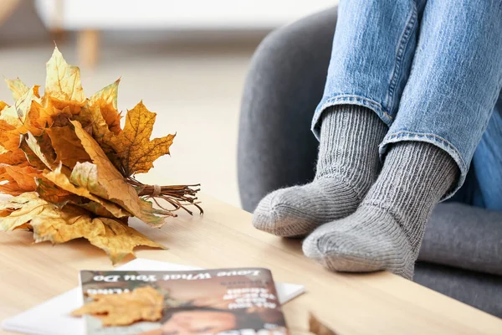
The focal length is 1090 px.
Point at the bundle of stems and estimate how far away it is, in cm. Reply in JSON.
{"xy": [170, 195], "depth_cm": 172.2}
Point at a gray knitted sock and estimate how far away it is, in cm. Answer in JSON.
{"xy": [388, 213], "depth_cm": 161.8}
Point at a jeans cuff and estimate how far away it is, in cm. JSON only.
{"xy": [432, 141], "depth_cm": 164.1}
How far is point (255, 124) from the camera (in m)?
2.22
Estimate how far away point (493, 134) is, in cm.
210.3
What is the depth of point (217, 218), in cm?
170.3
